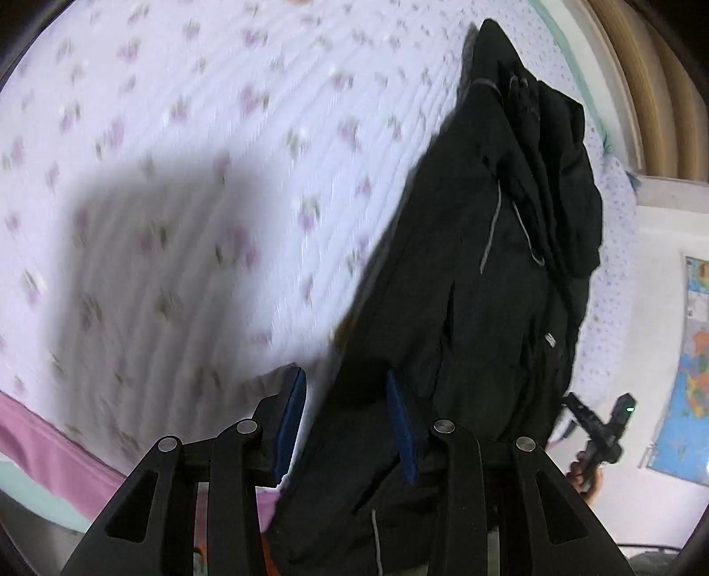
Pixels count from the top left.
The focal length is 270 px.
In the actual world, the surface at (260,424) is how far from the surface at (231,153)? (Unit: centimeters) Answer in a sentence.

The surface at (260,424) and the surface at (231,153) sit about 10cm from each other.

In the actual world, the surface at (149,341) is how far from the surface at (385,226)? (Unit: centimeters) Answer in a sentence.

The surface at (149,341) and the surface at (385,226) sit about 13cm from each other.

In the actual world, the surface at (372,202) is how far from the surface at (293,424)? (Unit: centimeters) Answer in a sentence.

The surface at (372,202) and the surface at (293,424) sit about 11cm from each other.

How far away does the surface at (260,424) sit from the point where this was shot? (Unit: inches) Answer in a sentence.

Relative to the camera, the surface at (260,424) sits at a depth of 3in.

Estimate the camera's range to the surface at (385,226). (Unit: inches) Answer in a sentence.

Relative to the camera, the surface at (385,226) sits at a depth of 6in.

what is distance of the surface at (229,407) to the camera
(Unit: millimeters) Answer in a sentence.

Along the camera's viewing axis, the surface at (229,407) is 110mm out.

